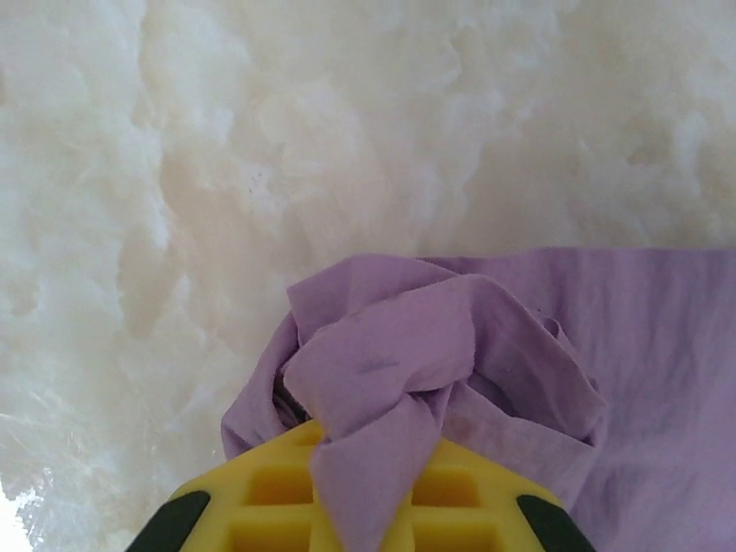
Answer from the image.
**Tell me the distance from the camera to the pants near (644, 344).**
16cm

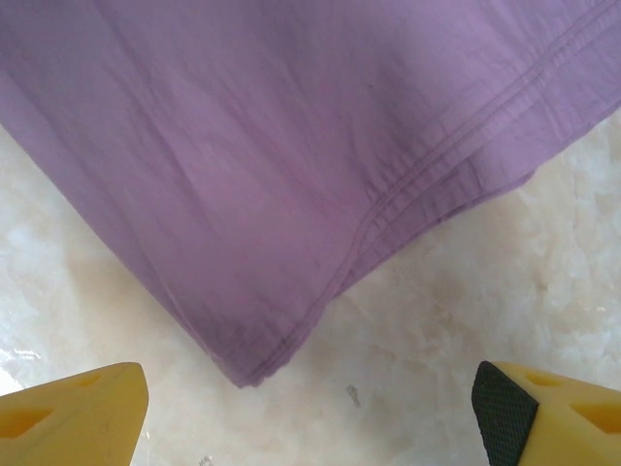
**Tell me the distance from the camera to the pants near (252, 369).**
18cm

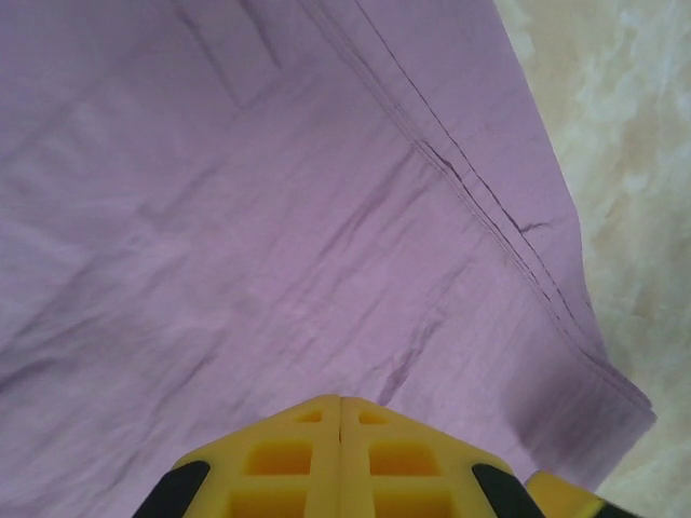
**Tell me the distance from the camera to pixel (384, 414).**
8cm

